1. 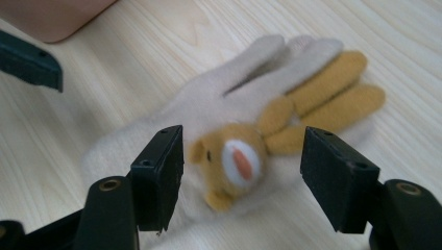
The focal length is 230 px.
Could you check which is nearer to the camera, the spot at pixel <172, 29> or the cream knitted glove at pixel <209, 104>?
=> the cream knitted glove at pixel <209, 104>
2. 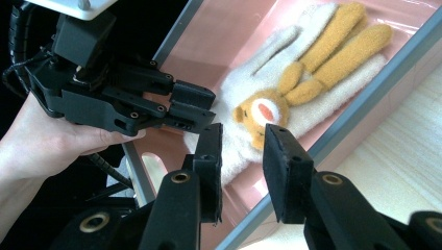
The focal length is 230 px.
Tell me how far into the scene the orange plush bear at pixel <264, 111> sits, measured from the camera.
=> I'd say 6.9 in.
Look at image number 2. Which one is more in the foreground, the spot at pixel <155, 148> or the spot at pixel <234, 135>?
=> The spot at pixel <234, 135> sits closer.
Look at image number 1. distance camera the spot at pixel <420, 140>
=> About 6.2 in from the camera.
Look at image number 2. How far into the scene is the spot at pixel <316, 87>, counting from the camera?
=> Close to 7.1 in.
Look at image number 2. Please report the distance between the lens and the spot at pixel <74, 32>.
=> It's about 5.7 in away.
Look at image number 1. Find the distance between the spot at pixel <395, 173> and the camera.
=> The camera is 6.1 in from the spot at pixel <395, 173>.
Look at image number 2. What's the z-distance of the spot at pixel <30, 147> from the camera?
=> Looks like 7.1 in.
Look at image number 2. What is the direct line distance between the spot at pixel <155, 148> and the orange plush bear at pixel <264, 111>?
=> It comes to 5.6 in.
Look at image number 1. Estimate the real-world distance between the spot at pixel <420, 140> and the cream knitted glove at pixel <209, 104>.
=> approx 5.9 in
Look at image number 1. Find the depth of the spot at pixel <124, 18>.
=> 8.3 in or so.
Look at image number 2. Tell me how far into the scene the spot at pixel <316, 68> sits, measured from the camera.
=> 7.4 in, roughly.
